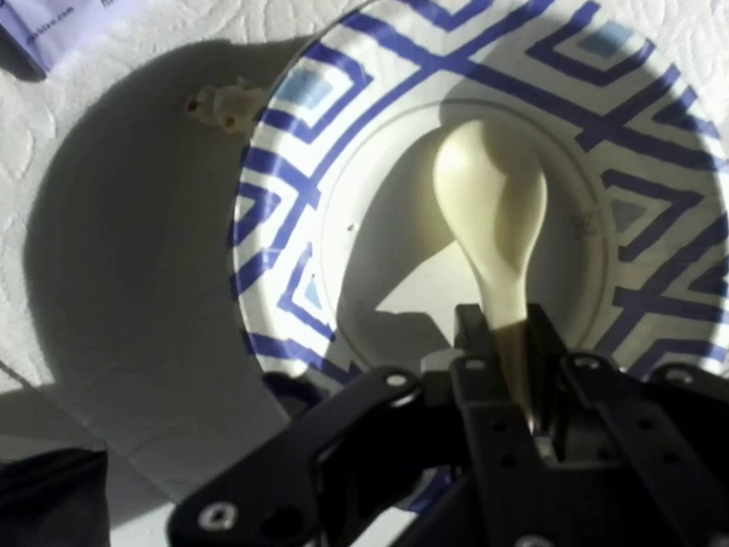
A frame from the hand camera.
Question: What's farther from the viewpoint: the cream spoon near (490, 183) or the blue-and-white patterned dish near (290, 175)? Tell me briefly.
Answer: The cream spoon, I'd say.

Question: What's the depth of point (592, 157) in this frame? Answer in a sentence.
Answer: It's 17.8 cm away.

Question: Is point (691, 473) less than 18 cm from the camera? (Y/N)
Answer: Y

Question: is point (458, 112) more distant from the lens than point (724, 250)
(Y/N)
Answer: Y

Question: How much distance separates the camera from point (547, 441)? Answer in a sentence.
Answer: It's about 13.4 cm away.

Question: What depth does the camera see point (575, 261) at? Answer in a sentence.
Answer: Point (575, 261) sits about 18.7 cm away.

